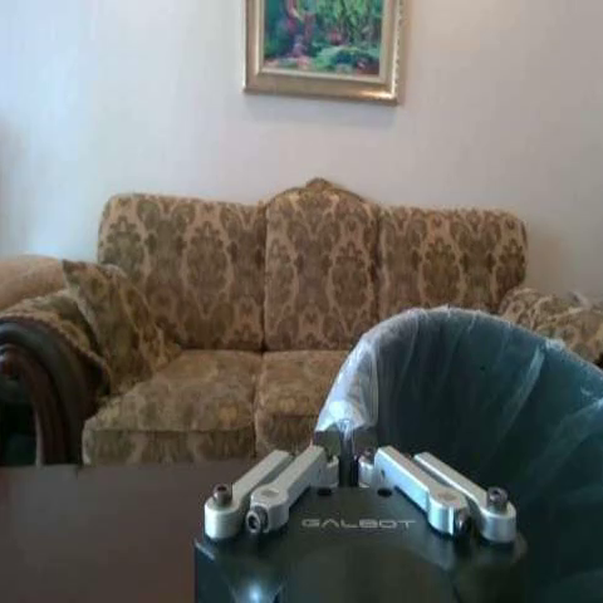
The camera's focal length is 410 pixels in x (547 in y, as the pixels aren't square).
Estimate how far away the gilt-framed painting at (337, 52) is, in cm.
209.5
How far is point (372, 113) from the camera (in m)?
2.171
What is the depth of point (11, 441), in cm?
132.6
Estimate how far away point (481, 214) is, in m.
2.005
